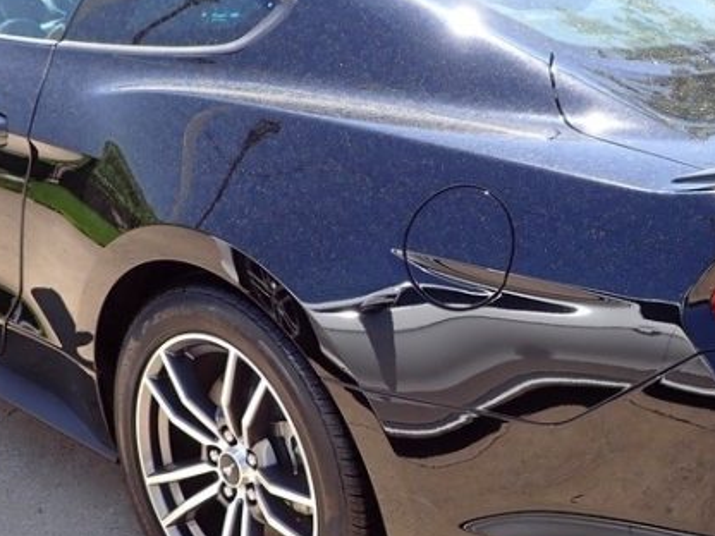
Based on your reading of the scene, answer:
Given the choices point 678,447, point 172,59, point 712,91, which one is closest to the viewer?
point 678,447

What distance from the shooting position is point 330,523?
7.75ft

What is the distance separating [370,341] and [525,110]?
1.62 ft

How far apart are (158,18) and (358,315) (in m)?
1.00

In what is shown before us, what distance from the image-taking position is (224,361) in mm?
2639

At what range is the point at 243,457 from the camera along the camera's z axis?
101 inches

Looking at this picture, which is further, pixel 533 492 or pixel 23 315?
pixel 23 315

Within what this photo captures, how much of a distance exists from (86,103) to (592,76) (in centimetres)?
115

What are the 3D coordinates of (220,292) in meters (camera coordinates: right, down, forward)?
(-0.27, 0.05, 2.50)

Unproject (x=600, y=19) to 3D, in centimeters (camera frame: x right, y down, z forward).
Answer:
(51, -52, 260)

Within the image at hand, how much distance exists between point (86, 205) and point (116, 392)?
1.38 feet

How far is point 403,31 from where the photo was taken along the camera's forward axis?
7.97 ft

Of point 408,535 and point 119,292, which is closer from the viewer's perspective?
point 408,535

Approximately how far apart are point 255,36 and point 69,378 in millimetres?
955

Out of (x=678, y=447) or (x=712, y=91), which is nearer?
(x=678, y=447)

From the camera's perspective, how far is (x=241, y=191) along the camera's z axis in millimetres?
2431

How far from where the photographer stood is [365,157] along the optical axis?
2272mm

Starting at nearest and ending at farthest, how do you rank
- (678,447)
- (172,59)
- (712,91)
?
(678,447) → (712,91) → (172,59)

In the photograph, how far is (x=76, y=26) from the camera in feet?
9.73

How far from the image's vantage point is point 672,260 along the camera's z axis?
1904mm

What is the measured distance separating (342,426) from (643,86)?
84cm

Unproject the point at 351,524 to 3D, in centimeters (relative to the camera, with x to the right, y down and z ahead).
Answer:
(-1, 47, 233)

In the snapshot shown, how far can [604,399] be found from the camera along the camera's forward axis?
197 cm
